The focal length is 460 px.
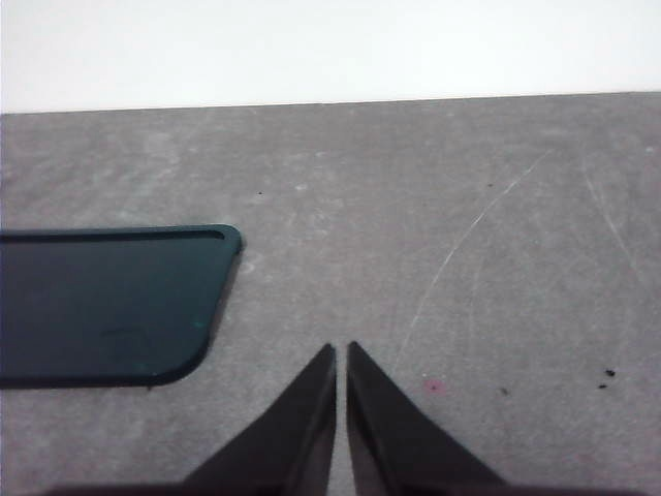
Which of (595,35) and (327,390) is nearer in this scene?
(327,390)

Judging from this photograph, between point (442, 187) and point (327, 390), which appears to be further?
point (442, 187)

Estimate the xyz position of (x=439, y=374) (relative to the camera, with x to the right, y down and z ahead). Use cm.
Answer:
(5.7, 7.2, 26.2)

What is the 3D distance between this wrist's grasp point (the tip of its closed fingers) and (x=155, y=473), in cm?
15.2

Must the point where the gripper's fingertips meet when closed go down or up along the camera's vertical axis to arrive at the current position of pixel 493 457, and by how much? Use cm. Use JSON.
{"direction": "down", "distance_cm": 7.0}

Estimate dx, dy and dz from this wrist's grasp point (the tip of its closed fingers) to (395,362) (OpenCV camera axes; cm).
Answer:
(3.2, 3.8, 14.8)

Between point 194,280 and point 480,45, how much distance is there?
0.52 metres

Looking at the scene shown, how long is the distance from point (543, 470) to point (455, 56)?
0.57 m

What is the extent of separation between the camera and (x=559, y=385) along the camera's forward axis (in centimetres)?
25.3

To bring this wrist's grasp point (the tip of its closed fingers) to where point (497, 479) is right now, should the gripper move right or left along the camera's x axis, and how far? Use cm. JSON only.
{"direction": "right", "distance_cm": 2.2}

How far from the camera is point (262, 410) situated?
0.812 ft

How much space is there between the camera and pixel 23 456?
9.04 inches

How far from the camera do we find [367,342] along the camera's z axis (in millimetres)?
285

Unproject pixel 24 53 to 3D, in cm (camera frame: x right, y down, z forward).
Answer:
(-43.7, -26.9, 64.6)

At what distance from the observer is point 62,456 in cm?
22.9

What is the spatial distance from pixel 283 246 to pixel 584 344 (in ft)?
0.73

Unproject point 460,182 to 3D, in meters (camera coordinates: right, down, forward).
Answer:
(0.120, -0.064, 0.462)

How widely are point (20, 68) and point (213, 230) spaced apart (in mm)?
501

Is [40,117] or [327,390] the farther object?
[40,117]

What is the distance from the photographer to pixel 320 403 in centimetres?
9.0

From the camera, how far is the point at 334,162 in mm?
511

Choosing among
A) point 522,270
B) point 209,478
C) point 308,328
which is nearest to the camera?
point 209,478

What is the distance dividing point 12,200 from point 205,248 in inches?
9.24

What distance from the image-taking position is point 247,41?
0.64m

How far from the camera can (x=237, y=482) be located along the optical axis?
0.217 ft

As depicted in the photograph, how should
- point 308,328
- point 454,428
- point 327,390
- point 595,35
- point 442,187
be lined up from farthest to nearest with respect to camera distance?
point 595,35, point 442,187, point 308,328, point 454,428, point 327,390

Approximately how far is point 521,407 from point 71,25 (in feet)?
2.31
